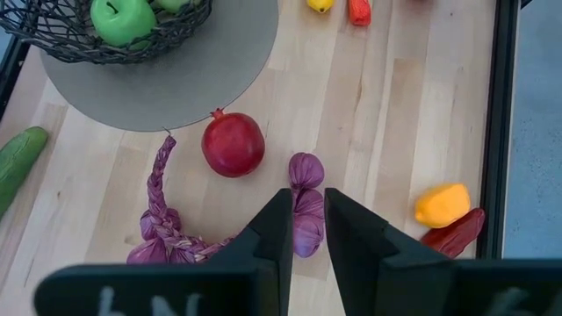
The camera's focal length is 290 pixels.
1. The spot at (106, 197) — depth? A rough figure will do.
40 centimetres
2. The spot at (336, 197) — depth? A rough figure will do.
10 centimetres
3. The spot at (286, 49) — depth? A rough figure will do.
44 centimetres
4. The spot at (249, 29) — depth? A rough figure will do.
44 centimetres
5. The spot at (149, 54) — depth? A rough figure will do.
40 centimetres
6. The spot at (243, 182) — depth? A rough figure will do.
40 centimetres
